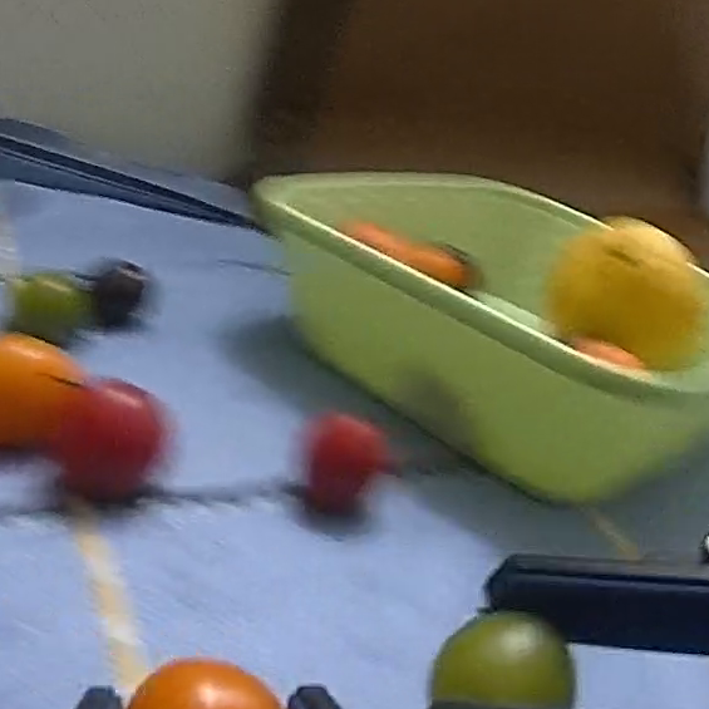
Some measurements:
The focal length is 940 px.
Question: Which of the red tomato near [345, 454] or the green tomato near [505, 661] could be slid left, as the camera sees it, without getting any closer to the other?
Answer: The red tomato.

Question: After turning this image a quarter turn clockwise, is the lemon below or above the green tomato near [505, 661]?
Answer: Below.

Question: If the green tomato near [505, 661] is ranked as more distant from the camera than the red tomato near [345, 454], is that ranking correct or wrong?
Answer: Wrong.

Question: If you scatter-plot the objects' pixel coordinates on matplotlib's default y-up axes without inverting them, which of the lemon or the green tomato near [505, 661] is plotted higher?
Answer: The green tomato.

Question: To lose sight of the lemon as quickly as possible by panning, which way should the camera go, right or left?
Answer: Left.

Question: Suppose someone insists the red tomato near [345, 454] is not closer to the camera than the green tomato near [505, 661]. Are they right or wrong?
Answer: Right.

